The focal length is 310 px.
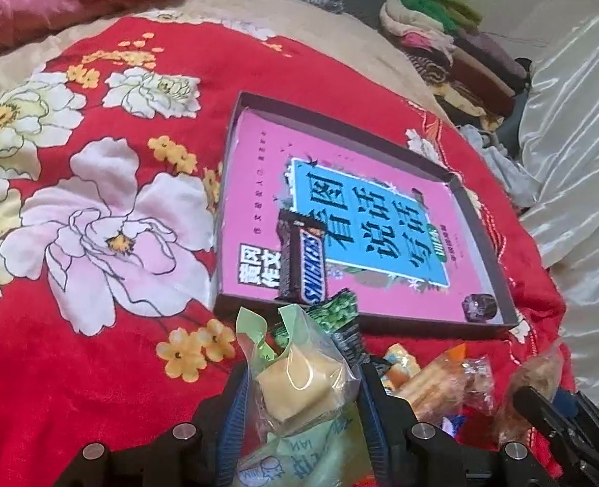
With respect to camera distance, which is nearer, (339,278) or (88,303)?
(88,303)

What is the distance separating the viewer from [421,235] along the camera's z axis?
0.317 metres

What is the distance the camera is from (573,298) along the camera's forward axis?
3.661 ft

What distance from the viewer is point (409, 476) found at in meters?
0.057

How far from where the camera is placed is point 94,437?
107mm

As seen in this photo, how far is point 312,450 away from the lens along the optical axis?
3.73 inches

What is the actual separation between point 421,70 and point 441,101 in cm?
21.0

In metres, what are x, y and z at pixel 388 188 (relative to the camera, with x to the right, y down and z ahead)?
(0.099, -0.064, 0.341)

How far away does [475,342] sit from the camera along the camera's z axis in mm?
248

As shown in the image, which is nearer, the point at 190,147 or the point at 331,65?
the point at 190,147

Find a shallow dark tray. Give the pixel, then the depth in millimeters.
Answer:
(372, 228), 284 millimeters

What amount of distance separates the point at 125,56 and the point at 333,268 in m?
0.347

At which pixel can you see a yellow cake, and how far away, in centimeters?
[301, 390], 9.5 centimeters

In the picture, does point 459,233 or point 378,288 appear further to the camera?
point 459,233

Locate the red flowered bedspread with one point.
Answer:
(59, 298)

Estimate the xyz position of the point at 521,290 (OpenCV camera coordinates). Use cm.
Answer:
(30.6, 5.4, 35.2)

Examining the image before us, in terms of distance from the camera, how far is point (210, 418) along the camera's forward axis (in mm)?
78

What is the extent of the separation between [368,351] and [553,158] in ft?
6.069

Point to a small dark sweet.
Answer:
(479, 306)

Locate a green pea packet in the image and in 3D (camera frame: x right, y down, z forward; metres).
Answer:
(339, 314), at (0.022, 0.038, 0.167)

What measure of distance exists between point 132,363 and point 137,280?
4.4 cm

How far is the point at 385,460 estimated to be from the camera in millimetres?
63
